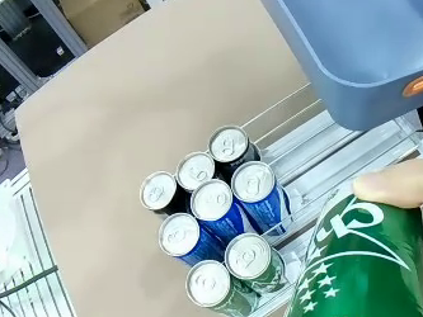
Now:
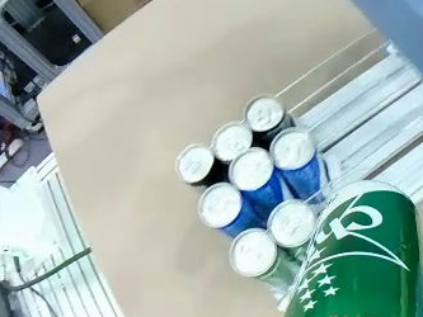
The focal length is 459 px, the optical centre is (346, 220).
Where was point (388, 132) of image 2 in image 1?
[351, 167]
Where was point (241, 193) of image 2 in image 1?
[201, 223]
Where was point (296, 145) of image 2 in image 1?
[257, 177]
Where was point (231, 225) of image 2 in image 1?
[189, 254]
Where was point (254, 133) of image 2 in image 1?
[217, 164]
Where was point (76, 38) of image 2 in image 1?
[60, 51]
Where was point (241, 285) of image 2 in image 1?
[199, 314]
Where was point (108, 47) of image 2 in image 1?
[87, 66]
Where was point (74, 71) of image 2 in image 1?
[53, 86]
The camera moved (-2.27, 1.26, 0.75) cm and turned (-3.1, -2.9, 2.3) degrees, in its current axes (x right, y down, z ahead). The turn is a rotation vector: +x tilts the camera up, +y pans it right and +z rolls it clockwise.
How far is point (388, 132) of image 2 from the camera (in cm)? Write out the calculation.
In image 1: (351, 167)
Lens distortion: small
With the camera's turn undone = (351, 167) rotated by (3.1, 2.9, -2.3) degrees = (372, 141)
Disparity in x = 372 - 388 = -16 px
Pixels from centre = 372 - 346 = 26 px
Depth = (focal length * move right - pixels from centre * move ahead) / disparity = (459 * (-2.27) - 26 * 0.75) / (-16) = (-1041.93 - 19.5) / (-16) = -1061.43 / (-16) = 66.3 cm
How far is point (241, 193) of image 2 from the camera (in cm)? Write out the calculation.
In image 1: (201, 223)
Lens distortion: too large to triangulate
Estimated depth ~ 51.4 cm
